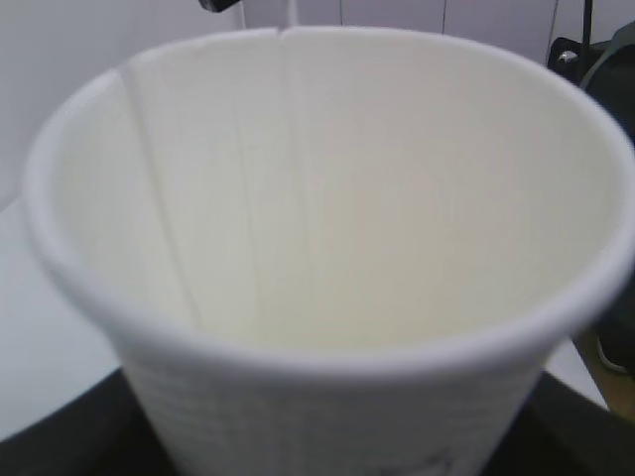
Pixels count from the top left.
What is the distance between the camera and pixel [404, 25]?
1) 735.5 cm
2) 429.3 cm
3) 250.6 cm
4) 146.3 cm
4

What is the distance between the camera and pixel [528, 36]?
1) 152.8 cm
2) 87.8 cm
1

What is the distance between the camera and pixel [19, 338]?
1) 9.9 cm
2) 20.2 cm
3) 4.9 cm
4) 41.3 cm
4

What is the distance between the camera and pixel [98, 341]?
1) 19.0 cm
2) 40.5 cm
2

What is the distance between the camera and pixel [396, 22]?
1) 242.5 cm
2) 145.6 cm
2

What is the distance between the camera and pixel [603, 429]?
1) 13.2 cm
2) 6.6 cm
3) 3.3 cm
2

